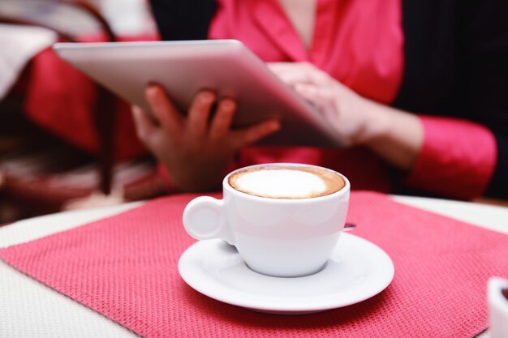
Quick one: depth of the white coffee cup @ (x=276, y=216) in mm? Digits only.
Answer: 484
Need depth of the white saucer from the camera. Give it in mm. Digits only.
Answer: 481
Straight-line distance, the silver tablet @ (x=201, y=74) to the white saucer @ (x=287, y=293) in mm? Digits only.
Answer: 254
Work out how far the silver tablet @ (x=201, y=74) is from the camera's viewpoint. Give it in mm. Digits only.
Answer: 664
